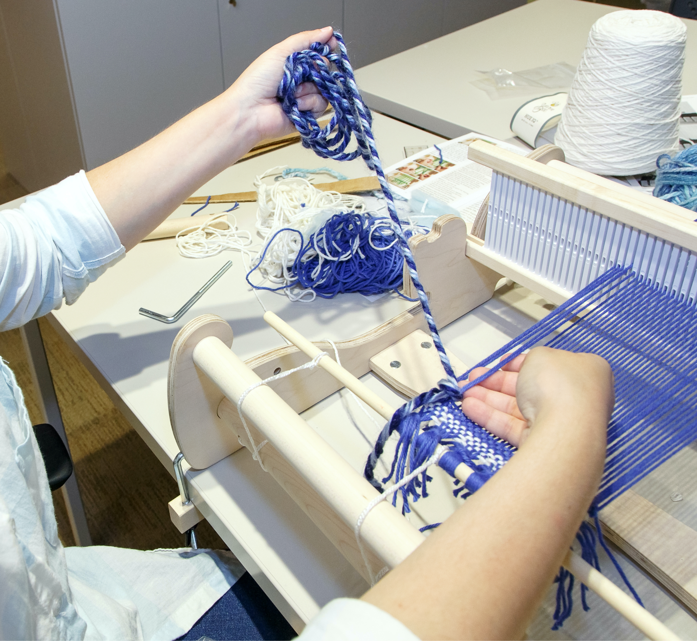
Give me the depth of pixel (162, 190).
approximately 38.9in
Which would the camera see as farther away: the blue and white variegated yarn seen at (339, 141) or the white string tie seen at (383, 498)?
the blue and white variegated yarn
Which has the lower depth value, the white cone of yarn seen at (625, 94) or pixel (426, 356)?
pixel (426, 356)
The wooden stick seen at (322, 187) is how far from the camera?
approximately 52.4in
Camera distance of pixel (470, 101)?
approximately 64.6in
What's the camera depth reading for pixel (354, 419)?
approximately 38.4in
